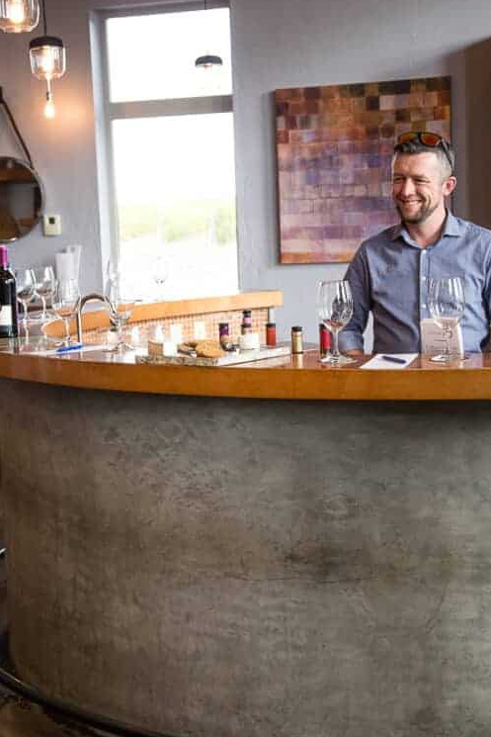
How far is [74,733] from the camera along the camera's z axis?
3107mm

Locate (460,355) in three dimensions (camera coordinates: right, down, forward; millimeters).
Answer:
(530, -32, 2561)

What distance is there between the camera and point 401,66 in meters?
6.39

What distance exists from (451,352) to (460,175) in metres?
4.00

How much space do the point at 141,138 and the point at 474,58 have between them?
7.52 feet

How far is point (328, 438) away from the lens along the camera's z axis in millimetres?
2585

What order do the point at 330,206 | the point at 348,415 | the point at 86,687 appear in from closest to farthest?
1. the point at 348,415
2. the point at 86,687
3. the point at 330,206

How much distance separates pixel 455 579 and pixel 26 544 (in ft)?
4.84

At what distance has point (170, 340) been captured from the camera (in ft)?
9.46

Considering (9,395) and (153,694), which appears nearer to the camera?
(153,694)

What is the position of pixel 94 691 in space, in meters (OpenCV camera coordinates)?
(-0.45, 0.96, 3.06)

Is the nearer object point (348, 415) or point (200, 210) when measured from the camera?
point (348, 415)

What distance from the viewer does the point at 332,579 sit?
8.59 feet

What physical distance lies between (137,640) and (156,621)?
0.10 m

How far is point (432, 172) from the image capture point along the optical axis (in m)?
3.32

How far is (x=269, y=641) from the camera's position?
106 inches

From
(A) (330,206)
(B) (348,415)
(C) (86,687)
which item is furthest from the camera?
(A) (330,206)

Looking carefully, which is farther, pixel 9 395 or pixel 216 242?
pixel 216 242

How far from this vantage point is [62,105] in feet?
23.0

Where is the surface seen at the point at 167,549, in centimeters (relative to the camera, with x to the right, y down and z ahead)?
(-21, 49, 282)

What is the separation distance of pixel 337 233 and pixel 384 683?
4.32 m

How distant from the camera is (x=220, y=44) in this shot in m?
6.88

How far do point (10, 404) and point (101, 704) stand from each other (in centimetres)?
101
